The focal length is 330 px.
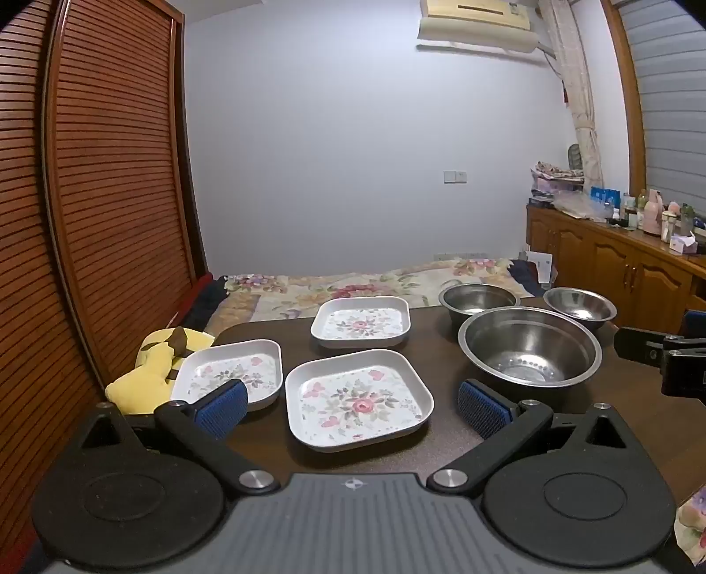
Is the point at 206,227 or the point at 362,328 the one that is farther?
the point at 206,227

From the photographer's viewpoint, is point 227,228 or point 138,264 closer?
point 138,264

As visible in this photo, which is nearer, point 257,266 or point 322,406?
point 322,406

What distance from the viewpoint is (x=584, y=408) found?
0.977 feet

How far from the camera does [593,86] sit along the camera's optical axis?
1410 millimetres

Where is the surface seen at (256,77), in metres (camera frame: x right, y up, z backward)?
(-0.713, 1.619, -1.829)

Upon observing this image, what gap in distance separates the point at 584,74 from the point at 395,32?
136.4 cm

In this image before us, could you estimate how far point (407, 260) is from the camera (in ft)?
7.77

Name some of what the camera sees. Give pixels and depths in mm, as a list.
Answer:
- flowered cover [353,287]: 1471 mm
- yellow plush toy [150,367]: 535 mm
- slatted wardrobe [110,199]: 744 mm
- wooden cabinet [618,270]: 1256 mm
- dark table [441,353]: 439 mm

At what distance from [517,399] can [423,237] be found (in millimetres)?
2107

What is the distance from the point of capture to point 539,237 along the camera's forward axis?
2074 mm

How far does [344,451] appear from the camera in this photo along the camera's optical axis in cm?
30.1

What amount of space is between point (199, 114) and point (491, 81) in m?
2.15

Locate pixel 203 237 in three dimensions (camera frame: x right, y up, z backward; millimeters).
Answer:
(-1175, 523, -2286)

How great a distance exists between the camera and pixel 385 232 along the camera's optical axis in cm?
228.7

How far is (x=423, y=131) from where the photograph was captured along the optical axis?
200.6 centimetres

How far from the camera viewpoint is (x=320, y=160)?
6.848 ft

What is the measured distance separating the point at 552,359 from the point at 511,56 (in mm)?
2538
